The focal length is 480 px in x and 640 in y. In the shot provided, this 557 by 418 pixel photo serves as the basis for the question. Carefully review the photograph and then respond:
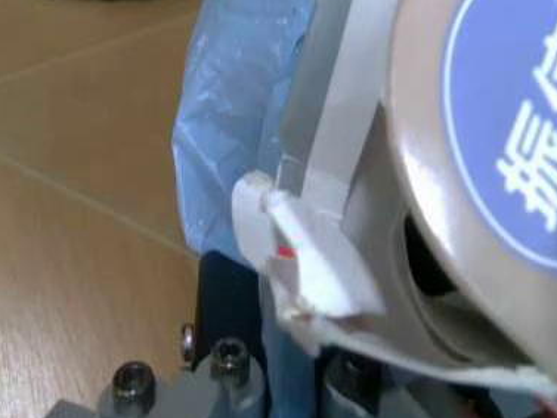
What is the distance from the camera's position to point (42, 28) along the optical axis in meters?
0.344

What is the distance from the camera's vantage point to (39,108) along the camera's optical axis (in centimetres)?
32.4

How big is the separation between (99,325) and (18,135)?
0.381ft

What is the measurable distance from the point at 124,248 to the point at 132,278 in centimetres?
1.6

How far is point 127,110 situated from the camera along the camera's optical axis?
13.53 inches

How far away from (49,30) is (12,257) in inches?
5.33

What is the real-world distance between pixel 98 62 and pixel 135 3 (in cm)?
5.2

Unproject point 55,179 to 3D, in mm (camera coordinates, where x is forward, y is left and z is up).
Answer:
(312, 151, 15)

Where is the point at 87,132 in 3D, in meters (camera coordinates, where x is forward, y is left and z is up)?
(0.330, 0.135, 0.041)

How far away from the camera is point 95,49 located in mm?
351

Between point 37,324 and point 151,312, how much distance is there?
70 millimetres

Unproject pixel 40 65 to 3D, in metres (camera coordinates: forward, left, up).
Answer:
(0.334, 0.172, 0.078)

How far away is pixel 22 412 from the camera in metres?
0.263

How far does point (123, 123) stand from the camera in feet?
1.112

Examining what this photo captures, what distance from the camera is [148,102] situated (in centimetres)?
35.0

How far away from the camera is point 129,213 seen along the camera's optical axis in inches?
12.60

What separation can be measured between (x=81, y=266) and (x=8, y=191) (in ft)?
0.206

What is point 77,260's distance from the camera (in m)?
0.300
